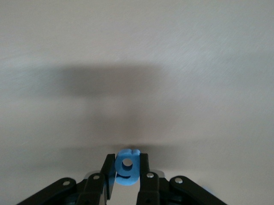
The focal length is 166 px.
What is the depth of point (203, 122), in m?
0.16
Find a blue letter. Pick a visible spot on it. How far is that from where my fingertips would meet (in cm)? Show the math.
Where the fingertips would meet: at (127, 163), depth ≈ 16.4 cm
Blue letter: at (127, 170), depth ≈ 15.1 cm
Forward = object depth - fingertip depth = 15.1 - 16.4 = -1.3 cm
Right of the fingertips ≈ 0.1 cm
Down from the fingertips ≈ 0.2 cm
Distance = √(forward² + right² + down²) = √((-1.3)² + 0.1² + 0.2²) = 1.3 cm
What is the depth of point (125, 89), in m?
0.16
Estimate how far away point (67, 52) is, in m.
0.15
